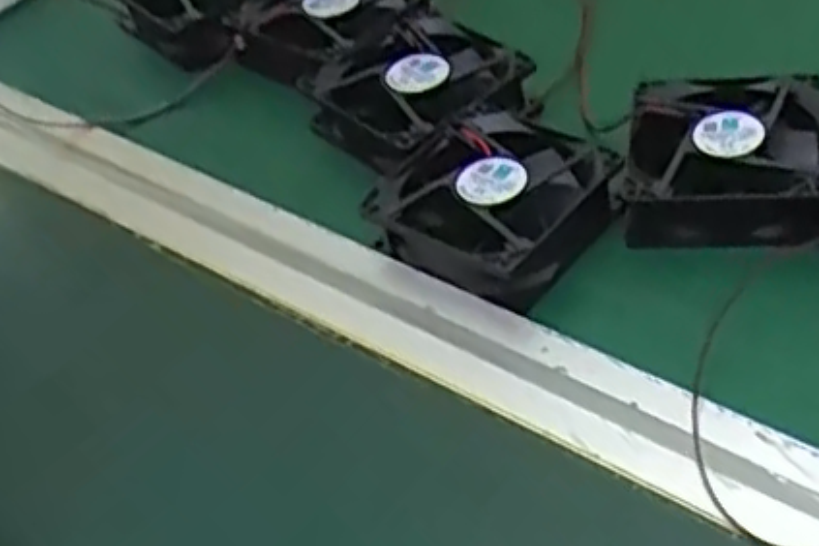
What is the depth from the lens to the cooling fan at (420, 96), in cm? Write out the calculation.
Opposite edges: (321, 137), (512, 48)
Actual size across the line of sight ≈ 9.5 cm
Size in the image = √((512 − 321)² + (137 − 48)²) = 211 px
Focal length ≈ 1130 px
Distance = focal length × actual size / size in the image = 1130 × 9.5 / 211 = 50.9 cm
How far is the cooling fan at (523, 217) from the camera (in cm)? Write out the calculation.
Opposite edges: (402, 161), (590, 245)
Actual size across the line of sight ≈ 8.3 cm
Size in the image = √((590 − 402)² + (245 − 161)²) = 206 px
Distance = focal length × actual size / size in the image = 1130 × 8.3 / 206 = 45.5 cm
